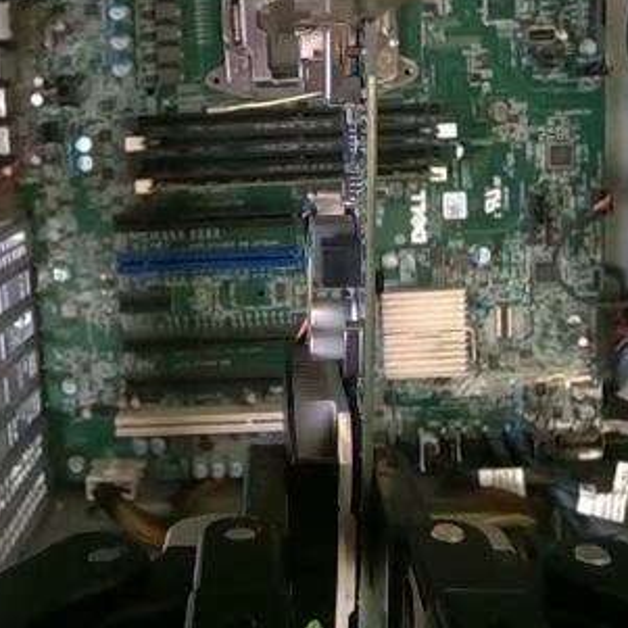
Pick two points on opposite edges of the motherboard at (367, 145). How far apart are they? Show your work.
True span ≈ 28.8 cm
Opposite edges: (17, 160), (605, 136)
Span in pixels = sqrt((605 - 17)^2 + (160 - 136)^2) = 588 px
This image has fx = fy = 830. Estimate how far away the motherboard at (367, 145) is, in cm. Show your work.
Distance from the camera = focal length * true span / span in pixels = 830 * 28.8 / 588 = 40.7 cm
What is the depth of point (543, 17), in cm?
39.7
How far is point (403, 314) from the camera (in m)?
0.408
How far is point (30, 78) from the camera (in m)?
0.398
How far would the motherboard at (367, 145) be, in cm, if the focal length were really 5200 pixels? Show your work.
Distance from the camera = focal length * true span / span in pixels = 5200 * 28.8 / 588 = 254.7 cm
